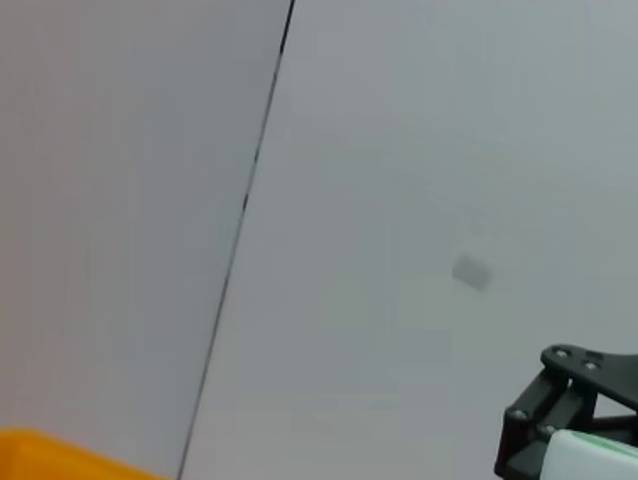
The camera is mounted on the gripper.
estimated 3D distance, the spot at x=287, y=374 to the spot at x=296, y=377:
0.8 centimetres
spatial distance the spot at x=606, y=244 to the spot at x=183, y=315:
33.5 centimetres
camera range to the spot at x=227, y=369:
86.4 centimetres
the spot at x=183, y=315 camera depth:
81.0 centimetres
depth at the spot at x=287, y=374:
85.1 centimetres
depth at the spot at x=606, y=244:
79.1 centimetres
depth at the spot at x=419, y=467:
81.7 centimetres
